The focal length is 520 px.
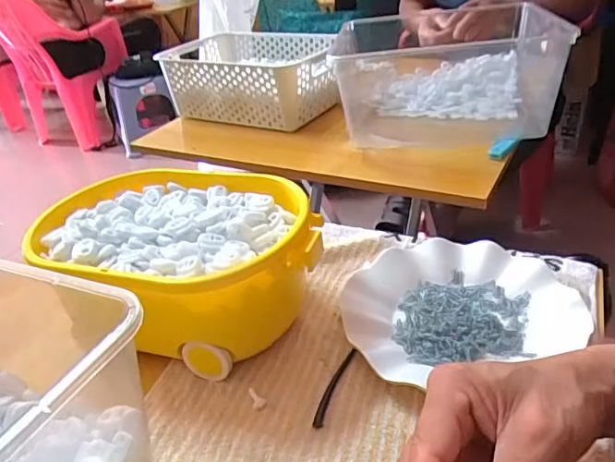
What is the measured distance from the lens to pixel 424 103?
859 mm

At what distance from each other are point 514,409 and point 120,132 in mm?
2139

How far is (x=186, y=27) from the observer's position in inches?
93.41

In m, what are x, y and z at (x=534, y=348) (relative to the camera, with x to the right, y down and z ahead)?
(0.172, 0.089, 0.391)

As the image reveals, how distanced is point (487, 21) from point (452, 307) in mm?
802

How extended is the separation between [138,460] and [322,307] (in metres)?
0.213

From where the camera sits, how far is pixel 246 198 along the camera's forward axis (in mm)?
463

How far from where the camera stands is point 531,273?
0.450m

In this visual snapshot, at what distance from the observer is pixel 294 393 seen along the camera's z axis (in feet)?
1.276

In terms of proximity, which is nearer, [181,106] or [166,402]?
[166,402]

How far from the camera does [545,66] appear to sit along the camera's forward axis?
860 mm

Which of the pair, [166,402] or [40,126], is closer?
[166,402]

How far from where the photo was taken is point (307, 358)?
415mm

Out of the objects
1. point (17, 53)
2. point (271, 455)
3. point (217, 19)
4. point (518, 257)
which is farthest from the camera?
point (17, 53)

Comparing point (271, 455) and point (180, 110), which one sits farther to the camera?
point (180, 110)

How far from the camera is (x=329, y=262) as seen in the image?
52.1 cm

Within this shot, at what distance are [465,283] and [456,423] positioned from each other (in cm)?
22.8

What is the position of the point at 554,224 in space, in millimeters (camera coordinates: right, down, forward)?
(694, -19, 1448)

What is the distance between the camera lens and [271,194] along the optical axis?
46.4 centimetres

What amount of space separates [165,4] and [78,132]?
697 mm

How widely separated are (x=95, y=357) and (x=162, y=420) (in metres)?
0.161

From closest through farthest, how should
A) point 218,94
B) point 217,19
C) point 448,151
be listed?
point 448,151 < point 218,94 < point 217,19

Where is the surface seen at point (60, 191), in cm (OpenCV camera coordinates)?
(-106.4, -16.9, 222.0)
